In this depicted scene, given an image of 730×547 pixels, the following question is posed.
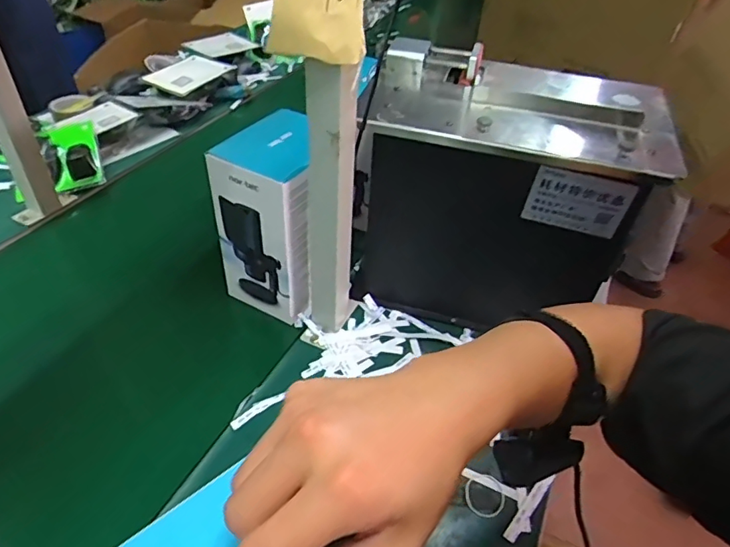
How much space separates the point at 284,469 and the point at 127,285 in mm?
920

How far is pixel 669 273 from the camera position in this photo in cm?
214.2

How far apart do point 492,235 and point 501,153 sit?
12.8 cm

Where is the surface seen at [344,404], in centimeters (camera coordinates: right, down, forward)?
(-1.0, 6.3, 25.0)

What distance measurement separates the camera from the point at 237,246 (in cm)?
68.5

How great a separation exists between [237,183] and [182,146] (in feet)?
2.16

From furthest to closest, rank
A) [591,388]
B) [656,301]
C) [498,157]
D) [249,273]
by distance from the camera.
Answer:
[656,301], [249,273], [498,157], [591,388]

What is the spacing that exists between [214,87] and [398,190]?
758 millimetres

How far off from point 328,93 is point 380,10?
161.3 centimetres

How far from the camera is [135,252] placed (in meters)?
1.03

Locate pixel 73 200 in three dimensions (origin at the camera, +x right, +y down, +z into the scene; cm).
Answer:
(-52.1, -13.0, 93.3)

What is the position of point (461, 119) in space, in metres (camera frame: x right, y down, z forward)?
(0.103, -0.165, 0.556)

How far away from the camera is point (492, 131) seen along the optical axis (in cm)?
54.5

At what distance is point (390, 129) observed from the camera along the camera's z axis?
54.9 centimetres

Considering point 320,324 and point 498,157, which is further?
point 320,324

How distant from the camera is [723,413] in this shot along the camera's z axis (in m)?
0.31

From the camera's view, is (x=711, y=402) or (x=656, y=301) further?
(x=656, y=301)

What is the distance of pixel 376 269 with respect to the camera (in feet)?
2.50

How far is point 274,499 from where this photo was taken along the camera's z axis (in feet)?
0.74

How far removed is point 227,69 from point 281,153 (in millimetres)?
736

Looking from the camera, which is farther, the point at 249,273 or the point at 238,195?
the point at 249,273

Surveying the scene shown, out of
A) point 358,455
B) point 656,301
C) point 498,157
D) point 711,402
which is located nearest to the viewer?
point 358,455

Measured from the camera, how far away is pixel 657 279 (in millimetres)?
2103
